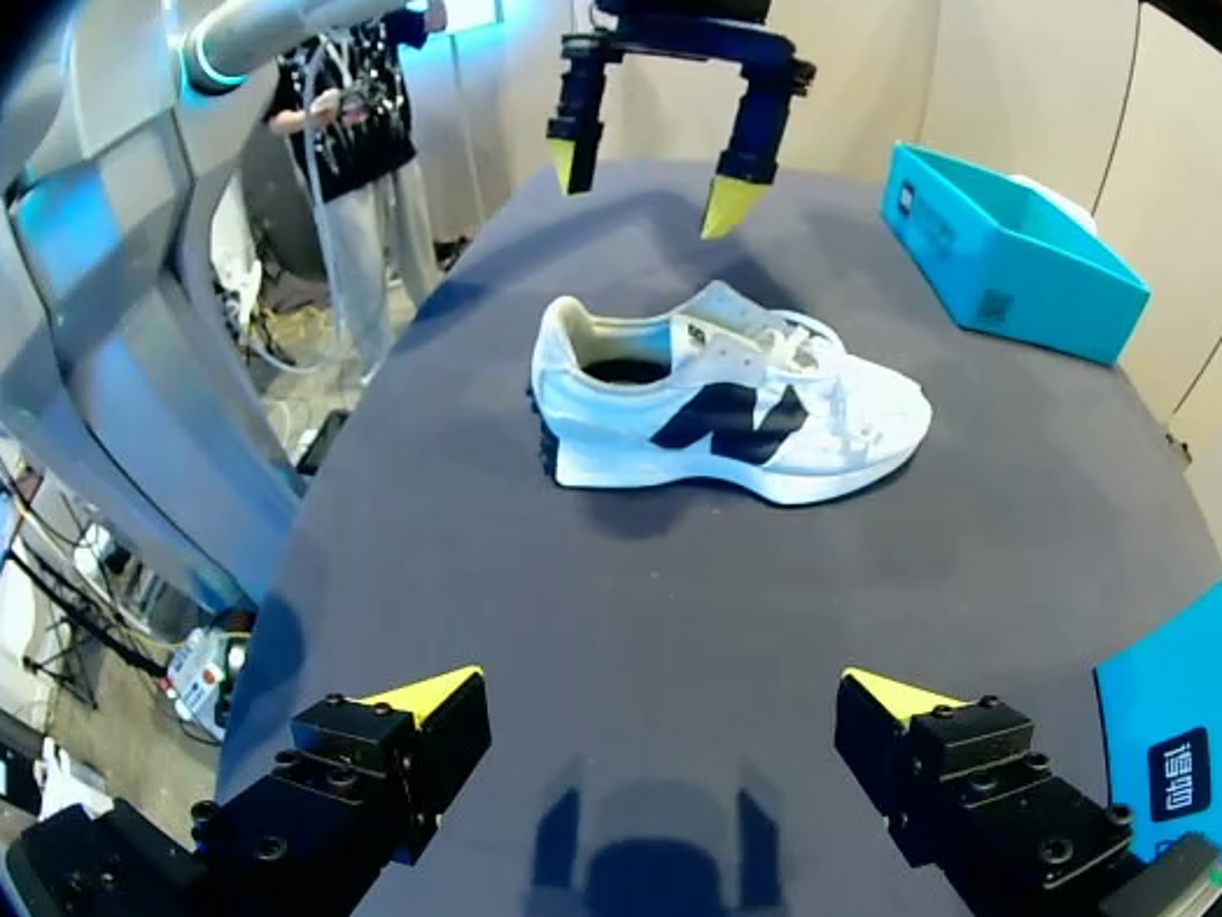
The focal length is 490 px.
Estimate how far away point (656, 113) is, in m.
1.47
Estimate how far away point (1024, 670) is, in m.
0.26
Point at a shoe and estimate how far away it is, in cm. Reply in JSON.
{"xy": [726, 402], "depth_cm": 29.2}
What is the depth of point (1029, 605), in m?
0.28
